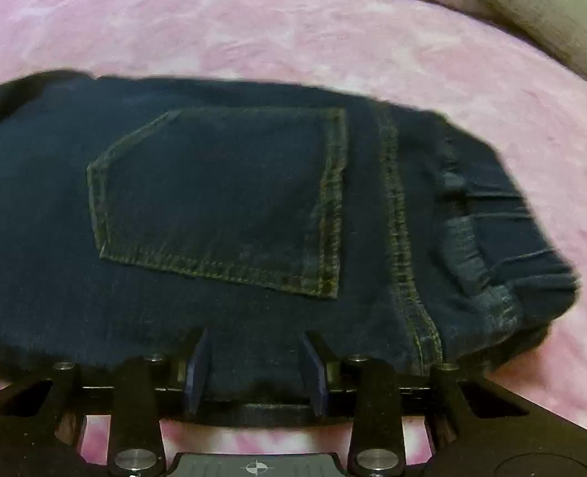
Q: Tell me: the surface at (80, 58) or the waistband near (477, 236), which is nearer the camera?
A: The waistband near (477, 236).
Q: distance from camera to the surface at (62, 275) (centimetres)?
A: 16.4 cm.
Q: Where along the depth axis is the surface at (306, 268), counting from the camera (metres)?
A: 0.184 m.
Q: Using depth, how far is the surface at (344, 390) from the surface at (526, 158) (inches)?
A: 13.5 in.
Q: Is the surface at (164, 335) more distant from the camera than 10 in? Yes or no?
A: No.
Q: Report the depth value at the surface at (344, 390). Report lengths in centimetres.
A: 9.0 cm.
